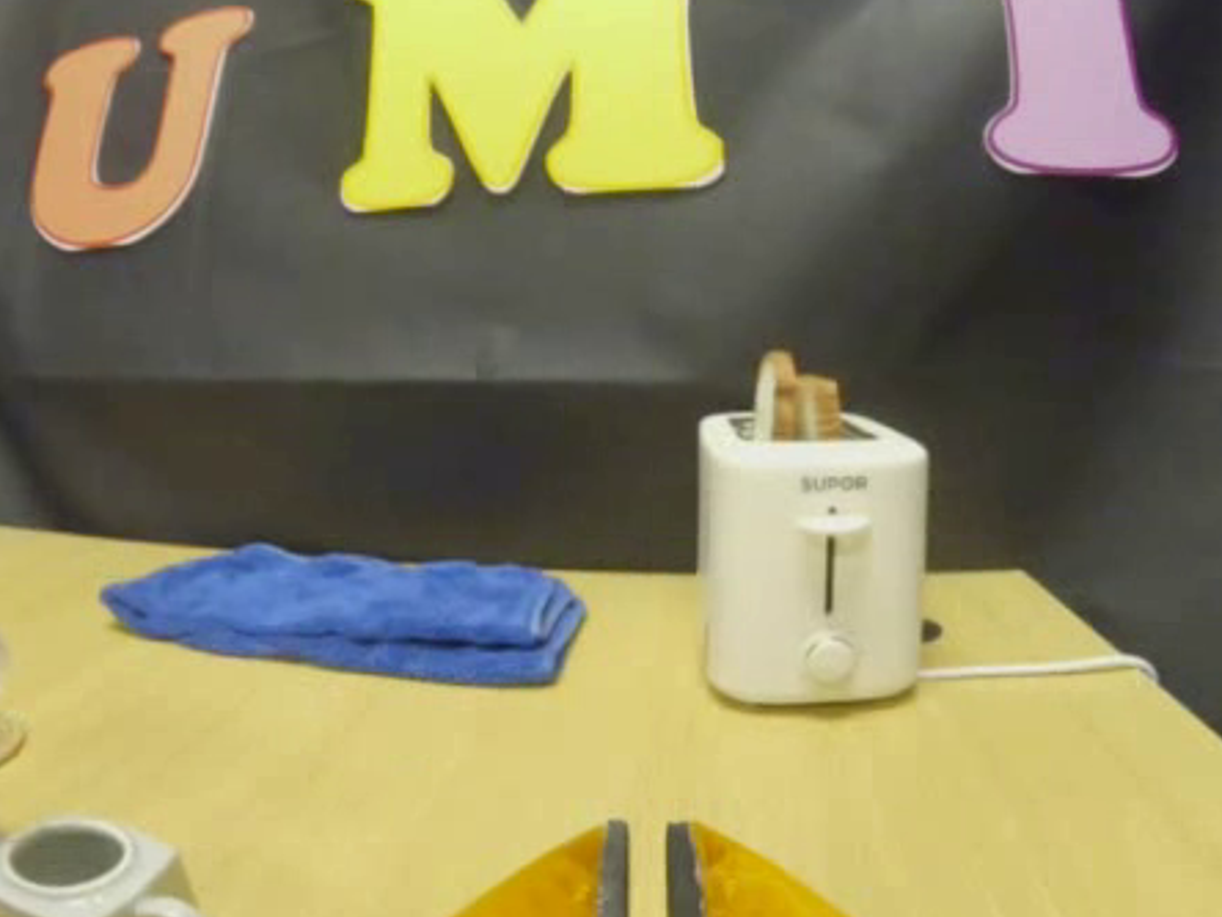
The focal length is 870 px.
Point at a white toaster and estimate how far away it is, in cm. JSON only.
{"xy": [805, 497], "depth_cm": 45.2}
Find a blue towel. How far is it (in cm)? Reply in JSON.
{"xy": [414, 620], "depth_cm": 54.7}
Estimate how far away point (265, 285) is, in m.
0.74
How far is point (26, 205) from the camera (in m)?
0.79
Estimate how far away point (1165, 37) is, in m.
0.53
